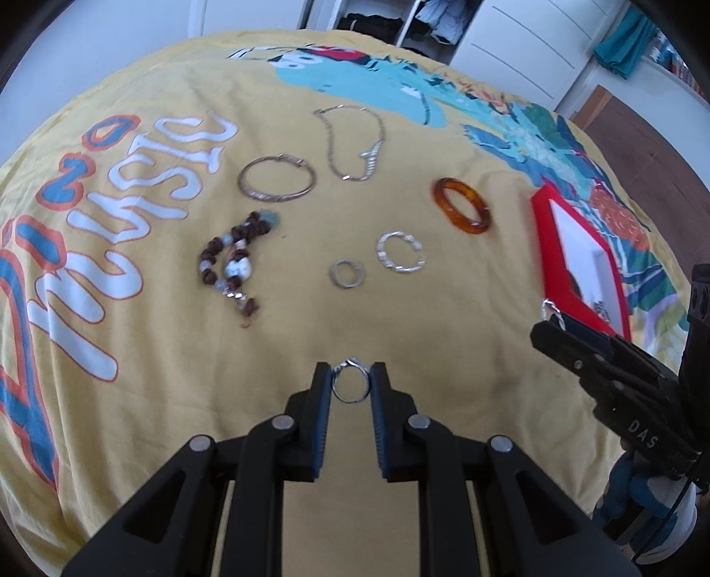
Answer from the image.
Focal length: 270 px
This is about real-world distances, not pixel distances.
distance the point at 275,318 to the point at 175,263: 76 mm
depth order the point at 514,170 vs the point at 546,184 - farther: the point at 514,170
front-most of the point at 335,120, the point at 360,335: the point at 360,335
